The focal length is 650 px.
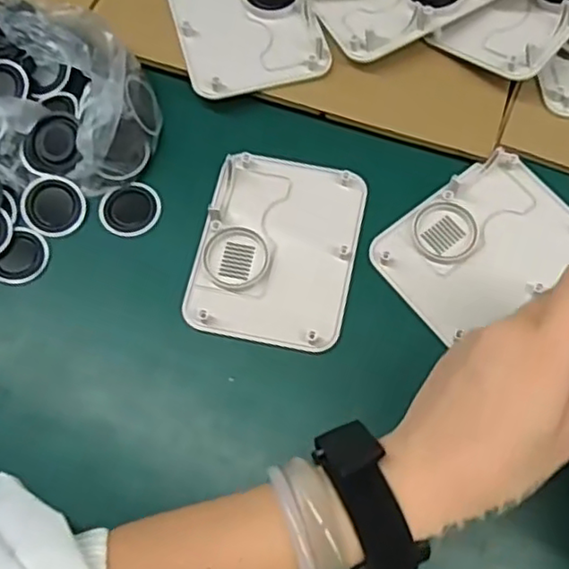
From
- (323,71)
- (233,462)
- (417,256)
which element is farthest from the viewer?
(323,71)

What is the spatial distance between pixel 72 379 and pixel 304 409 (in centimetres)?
13.7

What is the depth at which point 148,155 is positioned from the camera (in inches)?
17.33

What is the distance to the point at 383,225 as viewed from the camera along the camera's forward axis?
0.418m

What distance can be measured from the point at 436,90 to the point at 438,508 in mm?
301

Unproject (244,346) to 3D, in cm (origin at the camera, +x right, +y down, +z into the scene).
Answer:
(-2.4, 3.8, 39.3)

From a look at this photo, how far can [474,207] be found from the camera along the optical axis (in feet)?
1.374

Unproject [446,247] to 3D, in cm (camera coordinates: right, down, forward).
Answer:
(10.4, -2.3, 41.1)

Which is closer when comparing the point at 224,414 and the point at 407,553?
the point at 407,553

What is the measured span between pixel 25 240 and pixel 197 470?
0.614ft

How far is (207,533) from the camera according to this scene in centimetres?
26.5

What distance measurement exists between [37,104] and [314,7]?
20.2cm

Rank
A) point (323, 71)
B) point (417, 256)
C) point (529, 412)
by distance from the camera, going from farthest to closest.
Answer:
1. point (323, 71)
2. point (417, 256)
3. point (529, 412)

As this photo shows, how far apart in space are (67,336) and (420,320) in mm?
214

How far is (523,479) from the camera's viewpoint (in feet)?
0.849

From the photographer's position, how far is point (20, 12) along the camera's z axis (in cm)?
45.5

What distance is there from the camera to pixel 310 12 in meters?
0.467

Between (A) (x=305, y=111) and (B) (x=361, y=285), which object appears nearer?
(B) (x=361, y=285)

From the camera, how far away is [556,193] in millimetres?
423

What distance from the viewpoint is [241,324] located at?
0.396 meters

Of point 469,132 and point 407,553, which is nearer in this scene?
point 407,553

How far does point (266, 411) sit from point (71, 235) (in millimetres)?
171

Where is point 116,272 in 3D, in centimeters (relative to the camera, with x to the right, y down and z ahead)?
(-10.4, -0.6, 41.3)
